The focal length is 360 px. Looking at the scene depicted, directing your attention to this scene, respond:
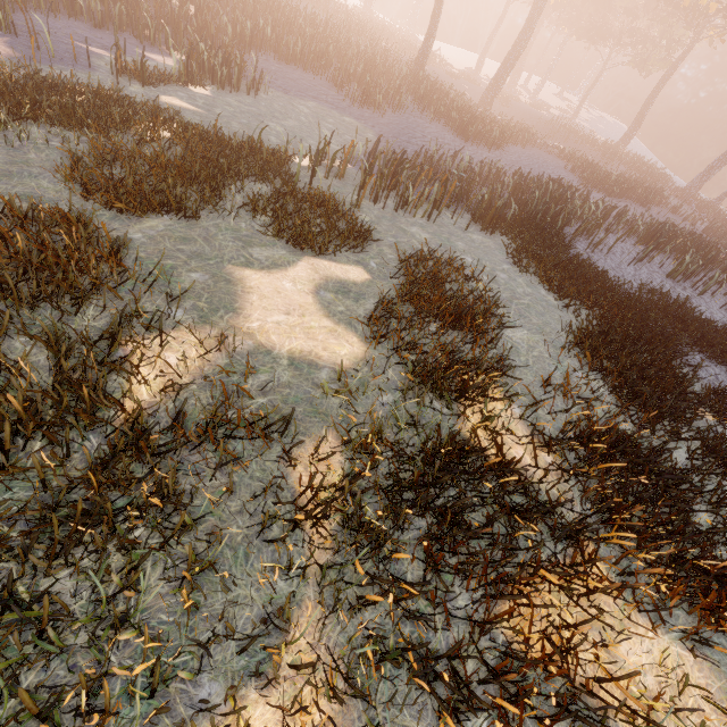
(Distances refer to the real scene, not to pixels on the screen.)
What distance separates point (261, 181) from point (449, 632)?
8.86 meters

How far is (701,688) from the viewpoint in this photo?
3.31m

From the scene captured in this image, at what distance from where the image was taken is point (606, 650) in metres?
3.42

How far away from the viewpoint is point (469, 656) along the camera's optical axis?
9.19ft

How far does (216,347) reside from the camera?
438 cm

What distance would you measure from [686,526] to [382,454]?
3841 mm

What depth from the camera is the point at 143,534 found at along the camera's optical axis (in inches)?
116

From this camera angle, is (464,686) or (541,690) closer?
(464,686)

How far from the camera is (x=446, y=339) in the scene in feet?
19.6

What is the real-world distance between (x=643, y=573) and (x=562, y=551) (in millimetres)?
747

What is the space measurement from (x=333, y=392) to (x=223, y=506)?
6.05 ft

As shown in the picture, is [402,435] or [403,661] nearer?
[403,661]

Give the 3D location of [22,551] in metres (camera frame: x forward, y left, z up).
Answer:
(2.45, 2.30, -1.27)

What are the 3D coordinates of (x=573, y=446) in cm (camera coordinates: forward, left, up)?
(515, -297, -118)

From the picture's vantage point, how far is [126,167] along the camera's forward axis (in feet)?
21.5

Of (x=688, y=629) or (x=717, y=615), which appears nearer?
(x=688, y=629)

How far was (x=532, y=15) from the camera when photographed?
3094 centimetres

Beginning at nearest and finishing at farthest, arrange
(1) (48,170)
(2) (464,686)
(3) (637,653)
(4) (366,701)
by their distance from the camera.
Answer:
(4) (366,701)
(2) (464,686)
(3) (637,653)
(1) (48,170)

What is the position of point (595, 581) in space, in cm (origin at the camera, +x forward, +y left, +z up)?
(390, -249, -233)

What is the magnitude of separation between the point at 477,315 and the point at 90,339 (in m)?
5.96

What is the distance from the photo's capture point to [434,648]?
285 cm

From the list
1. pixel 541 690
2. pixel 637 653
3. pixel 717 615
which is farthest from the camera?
pixel 717 615

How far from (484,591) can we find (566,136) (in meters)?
54.2
